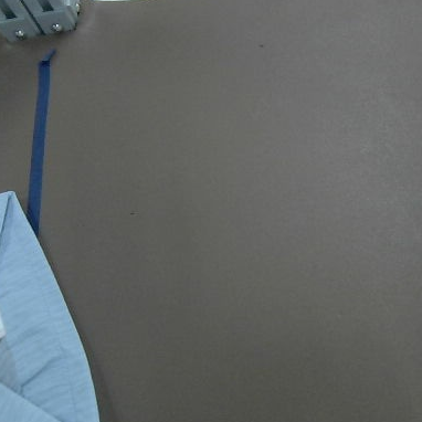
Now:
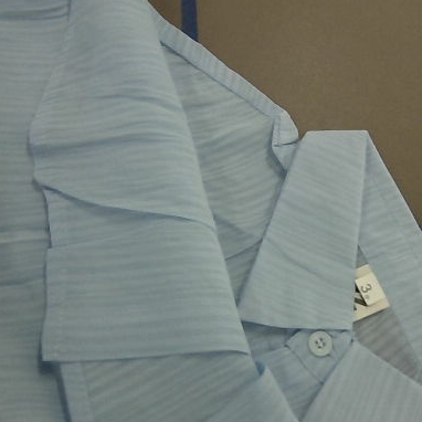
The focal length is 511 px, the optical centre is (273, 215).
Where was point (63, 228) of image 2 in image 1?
out of view
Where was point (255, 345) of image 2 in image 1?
out of view
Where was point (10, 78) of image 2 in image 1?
out of view
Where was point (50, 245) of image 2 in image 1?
out of view
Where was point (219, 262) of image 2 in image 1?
out of view
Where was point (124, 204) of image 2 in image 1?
out of view
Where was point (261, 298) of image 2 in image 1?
out of view
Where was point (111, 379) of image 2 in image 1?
out of view
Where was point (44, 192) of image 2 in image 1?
out of view
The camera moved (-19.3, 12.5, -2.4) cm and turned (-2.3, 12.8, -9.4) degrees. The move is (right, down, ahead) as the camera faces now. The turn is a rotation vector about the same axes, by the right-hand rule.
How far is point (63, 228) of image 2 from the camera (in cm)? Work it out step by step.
Same point in image 1: out of view, so can't triangulate
Depth by eye ≈ 25.9 cm
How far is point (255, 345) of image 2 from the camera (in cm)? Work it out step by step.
Same point in image 1: out of view, so can't triangulate
Depth by eye ≈ 25.6 cm
